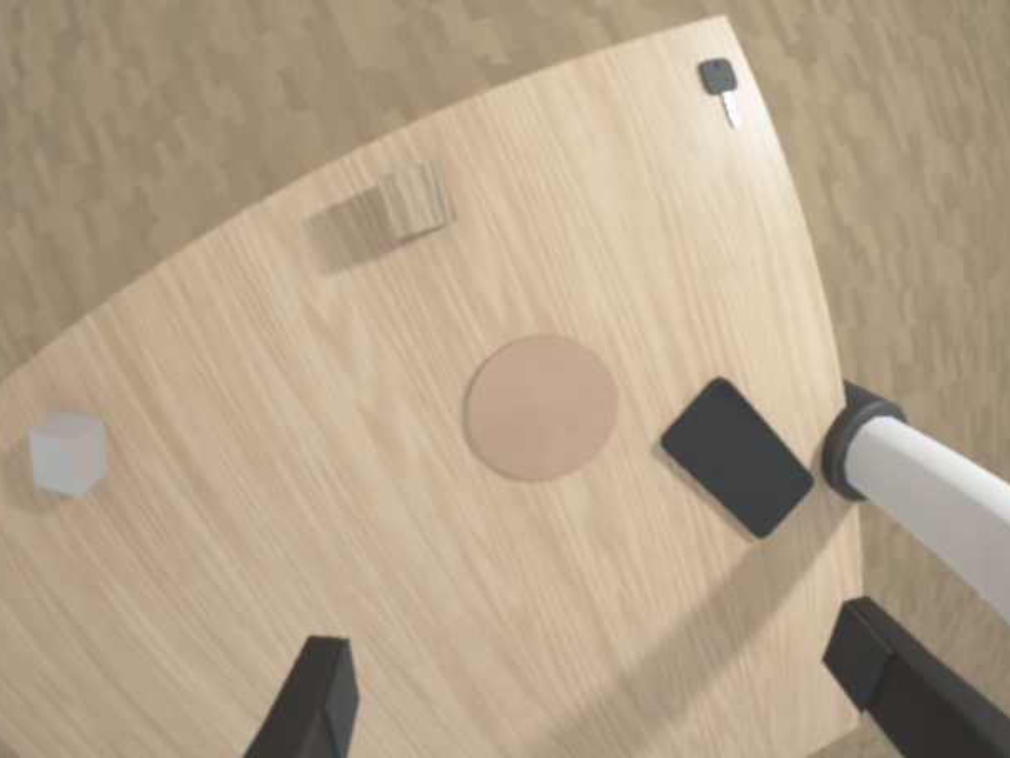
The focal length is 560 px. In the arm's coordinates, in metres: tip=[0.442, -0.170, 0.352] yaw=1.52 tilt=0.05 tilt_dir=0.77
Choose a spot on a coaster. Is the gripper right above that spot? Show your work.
Coaster: at (542, 406)
Going straight down, the gripper lands at: (494, 343)
Error right in the image ≈ 0.031 m
Error up in the image ≈ -0.042 m
Image right, in the arm's axes = (cos(yaw), sin(yaw)) = (cos(1.52), sin(1.52)) = (0.051, 0.999)
Image up, in the arm's axes = (-sin(yaw), cos(yaw)) = (-0.999, 0.051)
Move = error right * image right + error up * image up = 0.031 * (0.051, 0.999) + (-0.042) * (-0.999, 0.051) = (0.044, 0.029) m
Goal = tip + move = (0.442, -0.170) + (0.044, 0.029) = (0.486, -0.141) m
Distance to move = sqrt(0.044^2 + 0.029^2) = 0.053 m
Lined up (within 0.02 m)? 0.053 >= 0.02, so no
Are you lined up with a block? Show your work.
Block: at (416, 198)
Going straight down, the gripper lands at: (494, 343)
Error right in the image ≈ -0.046 m
Error up in the image ≈ 0.091 m
Image right, in the arm's axes = (cos(yaw), sin(yaw)) = (cos(1.52), sin(1.52)) = (0.051, 0.999)
Image up, in the arm's axes = (-sin(yaw), cos(yaw)) = (-0.999, 0.051)
Move = error right * image right + error up * image up = -0.046 * (0.051, 0.999) + 0.091 * (-0.999, 0.051) = (-0.093, -0.041) m
Goal = tip + move = (0.442, -0.170) + (-0.093, -0.041) = (0.349, -0.211) m
Distance to move = sqrt((-0.093)^2 + (-0.041)^2) = 0.102 m
Lined up (within 0.02 m)? 0.102 >= 0.02, so no
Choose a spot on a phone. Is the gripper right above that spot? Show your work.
Phone: at (738, 457)
Going straight down, the gripper lands at: (494, 343)
Error right in the image ≈ 0.181 m
Error up in the image ≈ -0.085 m
Image right, in the arm's axes = (cos(yaw), sin(yaw)) = (cos(1.52), sin(1.52)) = (0.051, 0.999)
Image up, in the arm's axes = (-sin(yaw), cos(yaw)) = (-0.999, 0.051)
Move = error right * image right + error up * image up = 0.181 * (0.051, 0.999) + (-0.085) * (-0.999, 0.051) = (0.094, 0.176) m
Goal = tip + move = (0.442, -0.170) + (0.094, 0.176) = (0.536, 0.006) m
Distance to move = sqrt(0.094^2 + 0.176^2) = 0.200 m
Lined up (within 0.02 m)? 0.200 >= 0.02, so no
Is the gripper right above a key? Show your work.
Key: at (721, 82)
Going straight down, the gripper lands at: (494, 343)
Error right in the image ≈ 0.153 m
Error up in the image ≈ 0.180 m
Image right, in the arm's axes = (cos(yaw), sin(yaw)) = (cos(1.52), sin(1.52)) = (0.051, 0.999)
Image up, in the arm's axes = (-sin(yaw), cos(yaw)) = (-0.999, 0.051)
Move = error right * image right + error up * image up = 0.153 * (0.051, 0.999) + 0.180 * (-0.999, 0.051) = (-0.172, 0.162) m
Goal = tip + move = (0.442, -0.170) + (-0.172, 0.162) = (0.270, -0.008) m
Distance to move = sqrt((-0.172)^2 + 0.162^2) = 0.236 m
Lined up (within 0.02 m)? 0.236 >= 0.02, so no
